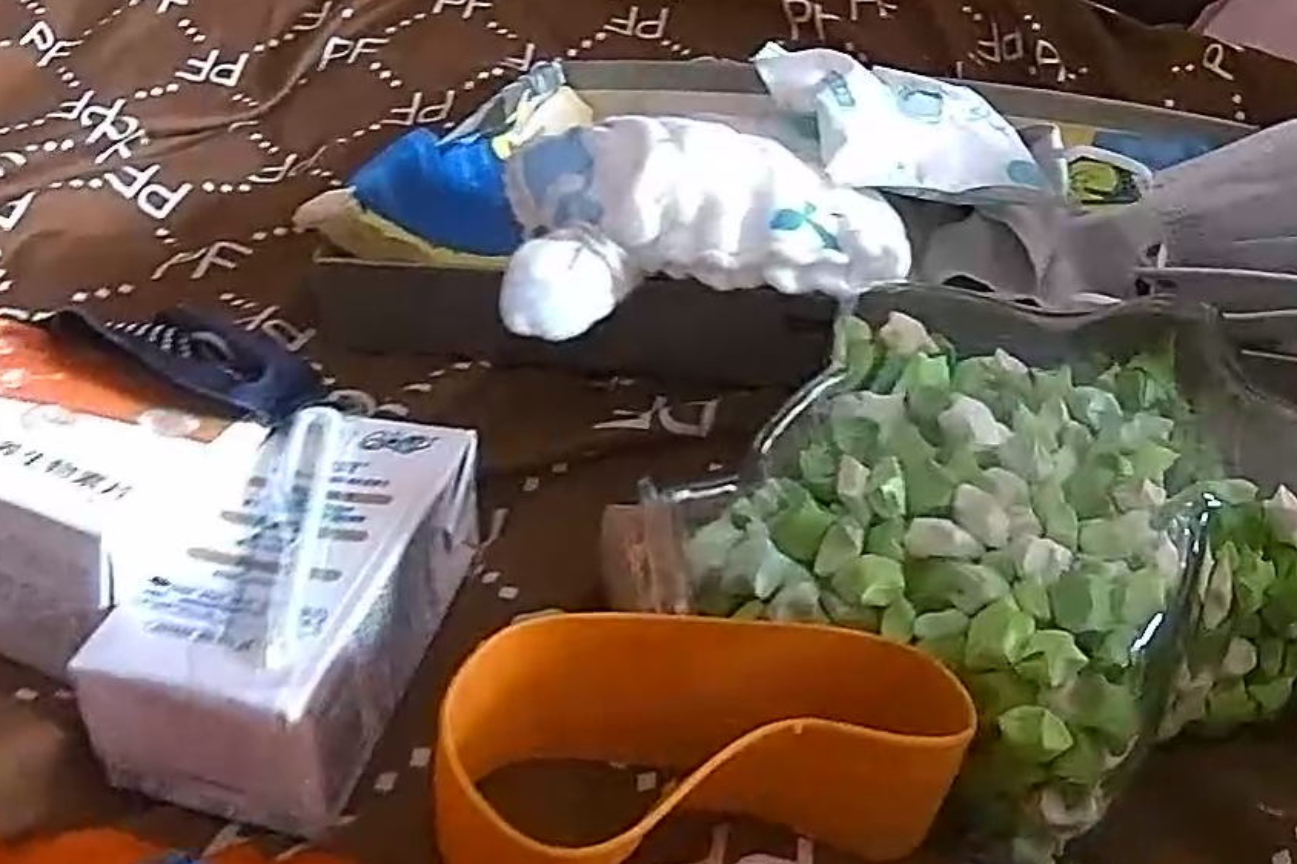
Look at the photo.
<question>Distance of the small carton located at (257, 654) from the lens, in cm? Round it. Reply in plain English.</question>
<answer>The small carton located at (257, 654) sits about 22 centimetres away.</answer>
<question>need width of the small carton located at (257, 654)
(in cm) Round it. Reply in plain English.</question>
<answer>7 centimetres</answer>
